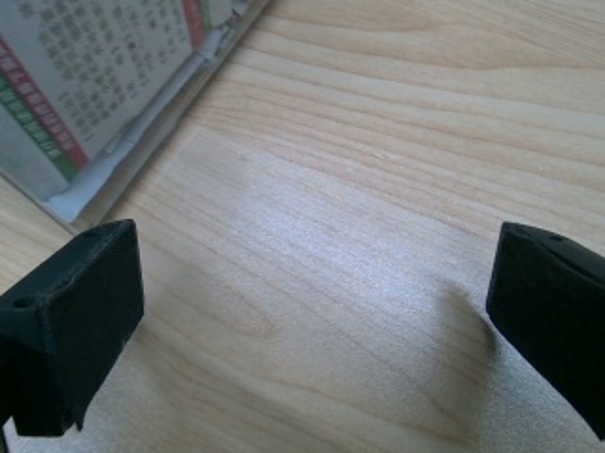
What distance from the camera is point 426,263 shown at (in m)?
0.11

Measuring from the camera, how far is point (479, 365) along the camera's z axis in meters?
0.10

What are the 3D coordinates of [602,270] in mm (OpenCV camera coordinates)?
(49, 7, 69)

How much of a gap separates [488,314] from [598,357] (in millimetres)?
36

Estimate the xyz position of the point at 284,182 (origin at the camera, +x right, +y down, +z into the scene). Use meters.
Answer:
(-0.005, -0.013, 0.120)

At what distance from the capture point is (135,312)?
0.09 meters

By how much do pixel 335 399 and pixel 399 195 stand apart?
59mm

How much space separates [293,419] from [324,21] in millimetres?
135

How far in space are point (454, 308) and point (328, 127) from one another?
6.5 centimetres

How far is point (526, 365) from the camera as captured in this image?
0.10m

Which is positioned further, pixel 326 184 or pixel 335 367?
pixel 326 184

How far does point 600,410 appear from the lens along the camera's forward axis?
0.07 m

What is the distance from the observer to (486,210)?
119 mm

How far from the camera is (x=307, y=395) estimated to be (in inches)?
3.72

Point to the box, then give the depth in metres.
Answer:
[82,202], 0.098 metres

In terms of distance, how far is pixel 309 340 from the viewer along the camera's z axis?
0.329 ft

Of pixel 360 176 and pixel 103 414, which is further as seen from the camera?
pixel 360 176

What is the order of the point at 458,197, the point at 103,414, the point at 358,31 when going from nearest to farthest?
1. the point at 103,414
2. the point at 458,197
3. the point at 358,31
